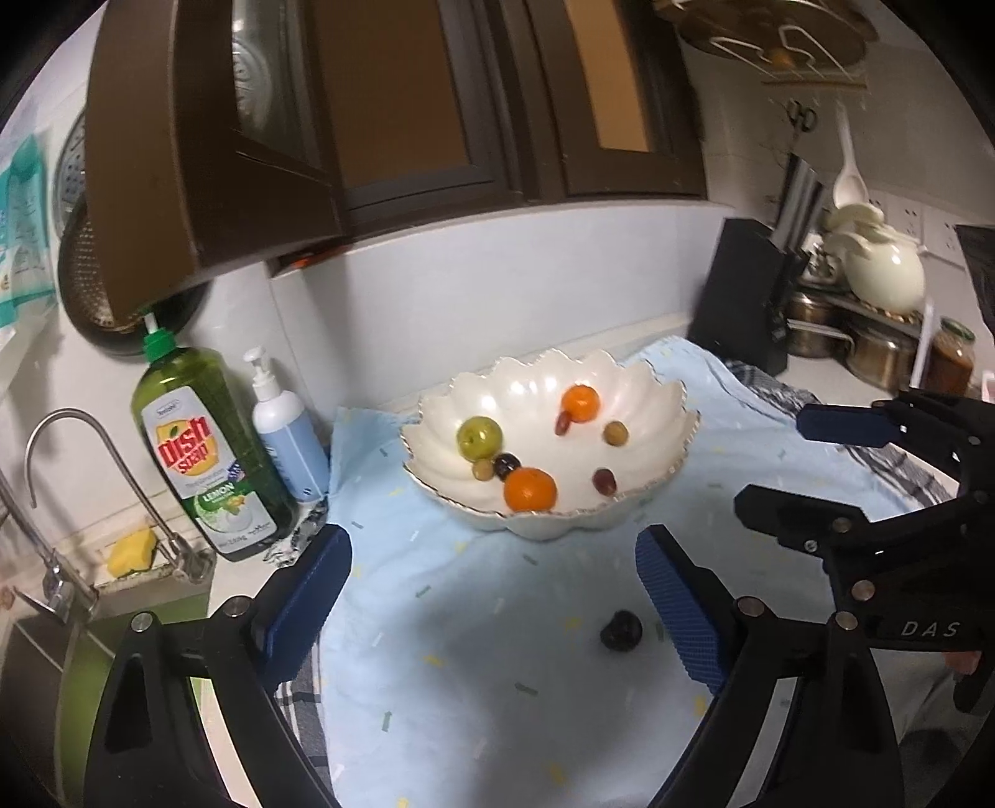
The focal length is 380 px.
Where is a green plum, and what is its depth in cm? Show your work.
Pixel: (478, 439)
Opposite edges: (457, 443), (501, 432)
Apparent size = sqrt((501 - 457)^2 + (443 - 432)^2) = 45 px
True size ≈ 4.6 cm
Depth = focal length * true size / apparent size = 380 * 4.6 / 45 = 38.8 cm
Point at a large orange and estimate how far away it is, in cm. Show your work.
Pixel: (530, 489)
Opposite edges: (504, 489), (556, 489)
Apparent size = 556 - 504 = 52 px
True size ≈ 4.4 cm
Depth = focal length * true size / apparent size = 380 * 4.4 / 52 = 32.2 cm
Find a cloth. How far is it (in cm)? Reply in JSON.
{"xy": [471, 683], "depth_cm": 20.6}
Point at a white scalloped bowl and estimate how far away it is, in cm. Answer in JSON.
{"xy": [516, 394], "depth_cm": 46.7}
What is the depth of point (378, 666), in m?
0.221
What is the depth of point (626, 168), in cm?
49.7
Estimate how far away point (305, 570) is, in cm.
8.4
